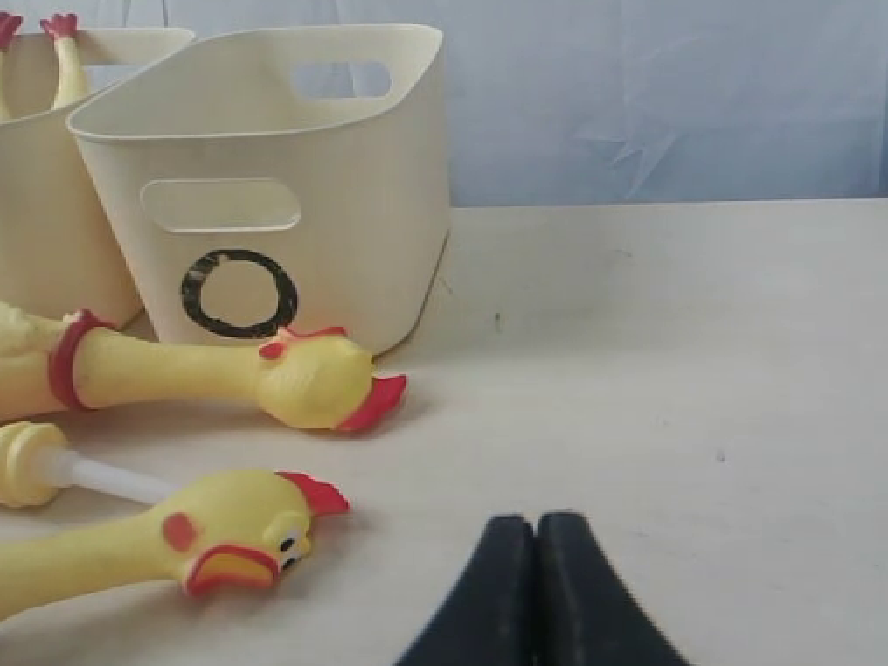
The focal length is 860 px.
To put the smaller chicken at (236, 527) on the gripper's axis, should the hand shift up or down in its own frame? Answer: Down.
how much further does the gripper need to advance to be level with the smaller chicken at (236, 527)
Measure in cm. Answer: 19 centimetres.
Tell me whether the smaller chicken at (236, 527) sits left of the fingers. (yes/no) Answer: Yes.
